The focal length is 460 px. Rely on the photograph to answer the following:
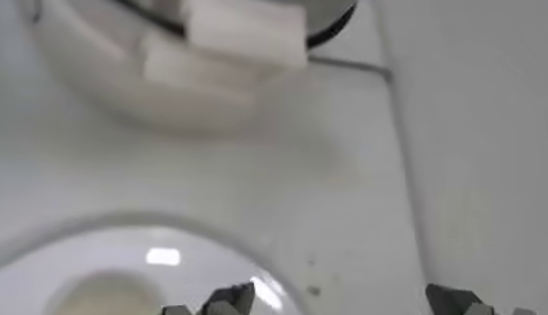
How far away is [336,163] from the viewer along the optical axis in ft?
1.70

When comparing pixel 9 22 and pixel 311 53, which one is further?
pixel 311 53

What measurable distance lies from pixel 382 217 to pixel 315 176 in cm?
9.2

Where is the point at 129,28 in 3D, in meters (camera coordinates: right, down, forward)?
(-0.105, -0.094, 0.352)

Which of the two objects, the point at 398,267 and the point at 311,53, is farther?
the point at 311,53

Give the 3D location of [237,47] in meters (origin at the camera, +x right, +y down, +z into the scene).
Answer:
(-0.022, -0.069, 0.296)

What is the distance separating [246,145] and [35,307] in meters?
0.23

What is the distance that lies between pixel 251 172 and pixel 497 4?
325mm

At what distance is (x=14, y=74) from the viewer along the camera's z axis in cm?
41.8

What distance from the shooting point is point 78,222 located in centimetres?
38.6

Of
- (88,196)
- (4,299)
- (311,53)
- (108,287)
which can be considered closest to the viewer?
(4,299)

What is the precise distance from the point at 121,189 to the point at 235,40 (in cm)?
19.0

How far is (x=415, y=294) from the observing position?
1.592 ft

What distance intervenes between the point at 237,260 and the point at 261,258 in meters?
0.02

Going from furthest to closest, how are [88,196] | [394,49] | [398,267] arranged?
[394,49] > [398,267] > [88,196]

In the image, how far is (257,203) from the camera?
1.500ft

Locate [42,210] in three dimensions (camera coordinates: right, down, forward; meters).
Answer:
(-0.183, 0.043, 0.380)

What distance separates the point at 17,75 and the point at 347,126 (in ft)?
1.10

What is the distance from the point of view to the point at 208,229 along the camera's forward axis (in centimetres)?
40.2

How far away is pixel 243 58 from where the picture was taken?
12.24 inches

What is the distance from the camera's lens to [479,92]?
0.49m

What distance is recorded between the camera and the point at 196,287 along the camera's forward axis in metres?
0.39
